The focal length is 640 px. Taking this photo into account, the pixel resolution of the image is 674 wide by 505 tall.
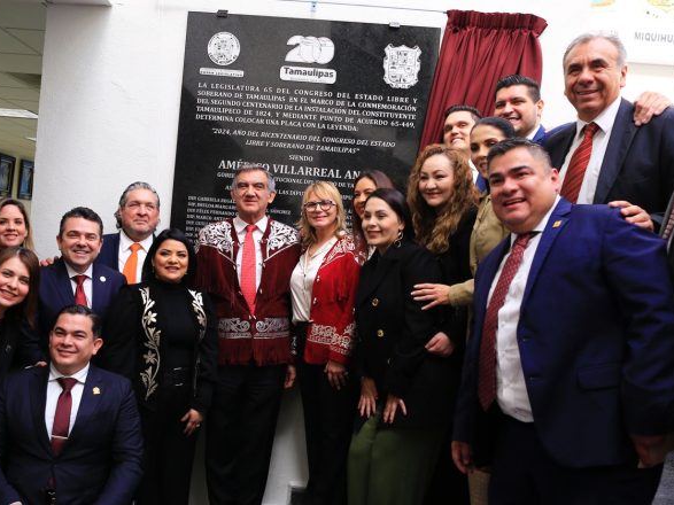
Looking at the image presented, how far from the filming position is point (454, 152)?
2.74 metres

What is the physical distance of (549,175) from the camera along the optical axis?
1.96 m

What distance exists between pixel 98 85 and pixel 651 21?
505 cm

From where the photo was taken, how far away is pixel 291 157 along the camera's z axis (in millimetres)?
3526

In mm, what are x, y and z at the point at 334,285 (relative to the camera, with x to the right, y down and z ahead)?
(-12, 147, 2887)

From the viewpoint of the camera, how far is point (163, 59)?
139 inches

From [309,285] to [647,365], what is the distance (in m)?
1.60

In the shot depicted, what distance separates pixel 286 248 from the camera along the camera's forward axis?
3.07 metres

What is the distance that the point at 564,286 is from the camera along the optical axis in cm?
183

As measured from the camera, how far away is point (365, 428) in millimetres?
2710

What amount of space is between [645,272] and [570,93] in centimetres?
87

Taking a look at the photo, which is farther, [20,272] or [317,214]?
[317,214]

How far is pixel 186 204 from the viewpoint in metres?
3.50

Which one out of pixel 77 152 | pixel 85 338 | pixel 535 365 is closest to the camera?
pixel 535 365

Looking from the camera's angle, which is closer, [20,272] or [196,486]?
[20,272]

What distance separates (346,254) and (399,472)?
3.17 feet

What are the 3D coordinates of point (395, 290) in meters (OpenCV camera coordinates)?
(0.24, 0.16, 2.66)

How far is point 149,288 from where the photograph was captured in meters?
2.81

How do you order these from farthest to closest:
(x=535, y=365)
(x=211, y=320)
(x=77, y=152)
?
(x=77, y=152) → (x=211, y=320) → (x=535, y=365)

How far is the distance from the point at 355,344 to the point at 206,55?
183 centimetres

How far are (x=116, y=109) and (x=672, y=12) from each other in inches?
203

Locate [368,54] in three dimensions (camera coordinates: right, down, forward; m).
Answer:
(0.17, -1.10, 3.56)

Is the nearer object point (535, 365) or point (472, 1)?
point (535, 365)
